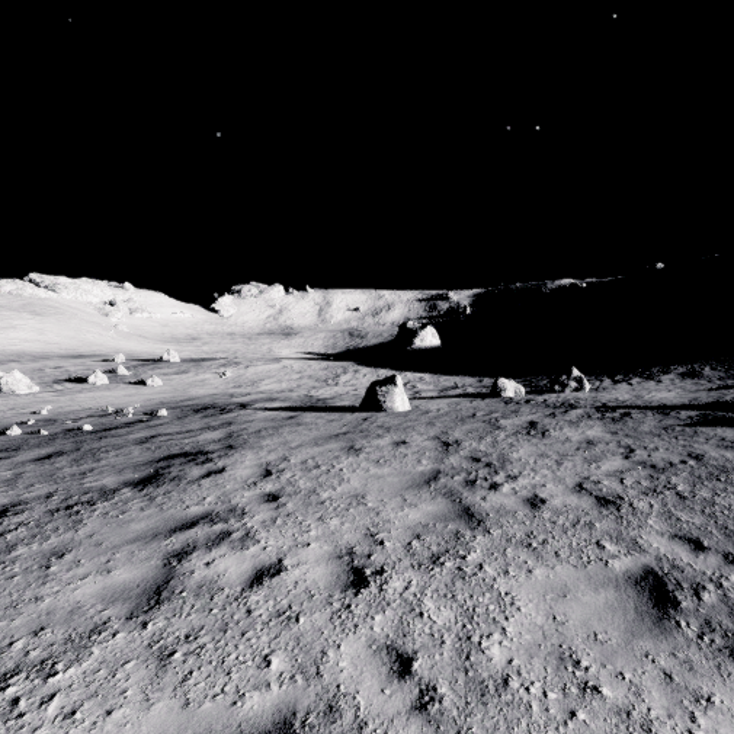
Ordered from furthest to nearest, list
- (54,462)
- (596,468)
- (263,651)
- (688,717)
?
(54,462)
(596,468)
(263,651)
(688,717)

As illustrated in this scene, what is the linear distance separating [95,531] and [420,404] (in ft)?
42.7

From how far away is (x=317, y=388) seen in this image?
28413 millimetres

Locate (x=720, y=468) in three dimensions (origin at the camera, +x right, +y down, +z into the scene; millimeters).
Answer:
(6123, 1800, 7957)

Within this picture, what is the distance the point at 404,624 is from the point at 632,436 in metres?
8.54

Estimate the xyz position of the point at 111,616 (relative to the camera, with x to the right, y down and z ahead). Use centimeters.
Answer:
(-248, 244, 445)

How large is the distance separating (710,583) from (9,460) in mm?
13149

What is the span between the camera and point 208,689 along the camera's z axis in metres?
3.53

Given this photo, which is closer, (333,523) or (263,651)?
(263,651)

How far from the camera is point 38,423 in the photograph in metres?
15.9

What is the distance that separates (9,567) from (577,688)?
6.16 metres

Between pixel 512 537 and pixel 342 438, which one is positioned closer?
pixel 512 537

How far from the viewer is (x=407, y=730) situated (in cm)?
317

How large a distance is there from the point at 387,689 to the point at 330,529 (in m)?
2.88

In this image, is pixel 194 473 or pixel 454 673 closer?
pixel 454 673

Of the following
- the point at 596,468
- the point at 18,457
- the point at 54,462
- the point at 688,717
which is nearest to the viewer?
the point at 688,717

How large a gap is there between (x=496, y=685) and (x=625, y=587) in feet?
6.80

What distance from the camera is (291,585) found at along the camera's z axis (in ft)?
16.3

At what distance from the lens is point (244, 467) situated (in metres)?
9.19

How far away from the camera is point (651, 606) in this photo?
14.6 feet

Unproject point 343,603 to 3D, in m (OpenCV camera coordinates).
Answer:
(-0.23, 2.41, 4.61)

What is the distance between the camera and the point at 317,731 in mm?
3153

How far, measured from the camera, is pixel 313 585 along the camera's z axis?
496 cm
